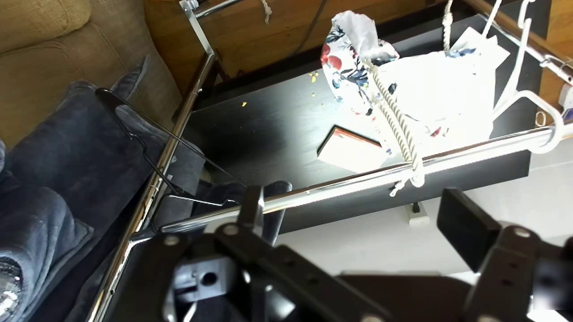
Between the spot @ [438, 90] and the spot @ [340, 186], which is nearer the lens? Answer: The spot @ [340, 186].
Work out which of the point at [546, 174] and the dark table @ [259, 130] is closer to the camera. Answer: The dark table @ [259, 130].
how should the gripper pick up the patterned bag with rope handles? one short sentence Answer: Grasp it by the rope handles and lift slowly, keeping clear of the metal rail.
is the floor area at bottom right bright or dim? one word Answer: Bright
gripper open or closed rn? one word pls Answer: Open
